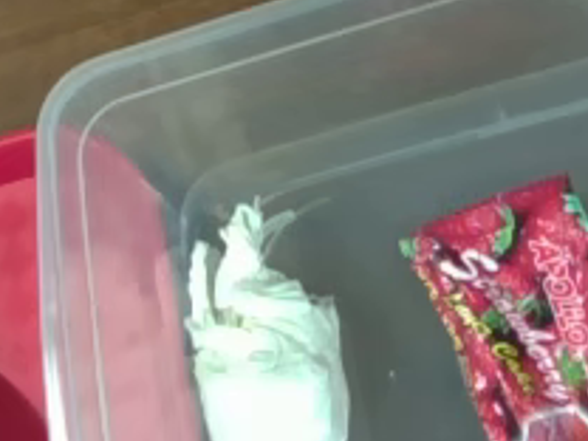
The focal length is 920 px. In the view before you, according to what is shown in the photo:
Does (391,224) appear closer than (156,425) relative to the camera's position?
No

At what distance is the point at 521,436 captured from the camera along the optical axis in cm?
27.1

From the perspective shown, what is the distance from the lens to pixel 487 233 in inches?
11.41

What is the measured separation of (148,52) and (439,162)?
0.12 metres

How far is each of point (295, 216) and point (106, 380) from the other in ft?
0.38

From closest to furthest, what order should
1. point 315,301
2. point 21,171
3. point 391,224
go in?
point 315,301, point 391,224, point 21,171

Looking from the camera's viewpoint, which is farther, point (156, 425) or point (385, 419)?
point (385, 419)

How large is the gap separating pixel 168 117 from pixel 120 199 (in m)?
0.03

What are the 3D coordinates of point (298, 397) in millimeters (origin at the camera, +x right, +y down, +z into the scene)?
(1, 50, 265)

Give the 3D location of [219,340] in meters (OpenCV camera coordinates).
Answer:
(-0.023, 0.036, 0.282)

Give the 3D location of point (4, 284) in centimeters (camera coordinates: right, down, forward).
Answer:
(-10.7, 2.3, 33.4)

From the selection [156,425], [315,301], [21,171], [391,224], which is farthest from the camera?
[21,171]

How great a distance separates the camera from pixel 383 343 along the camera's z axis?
0.30 m

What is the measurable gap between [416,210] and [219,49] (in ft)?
0.35

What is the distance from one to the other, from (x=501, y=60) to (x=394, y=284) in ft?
0.26

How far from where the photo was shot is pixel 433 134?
0.32m

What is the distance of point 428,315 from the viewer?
0.989 ft

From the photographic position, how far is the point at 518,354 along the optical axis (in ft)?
0.92

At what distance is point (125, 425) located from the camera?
228 millimetres

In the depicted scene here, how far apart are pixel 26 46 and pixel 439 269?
0.641 ft

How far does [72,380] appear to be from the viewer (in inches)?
8.42

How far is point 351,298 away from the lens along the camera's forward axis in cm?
30.8
